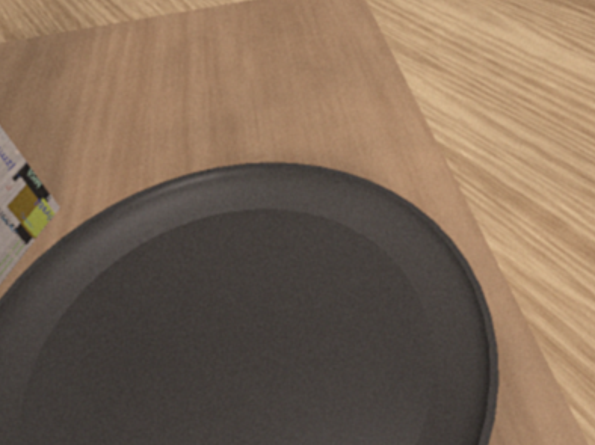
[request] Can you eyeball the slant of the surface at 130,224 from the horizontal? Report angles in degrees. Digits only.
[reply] 27
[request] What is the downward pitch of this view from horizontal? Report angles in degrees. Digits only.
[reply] 46
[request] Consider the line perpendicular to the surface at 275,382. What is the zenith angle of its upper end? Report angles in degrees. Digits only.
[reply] 0
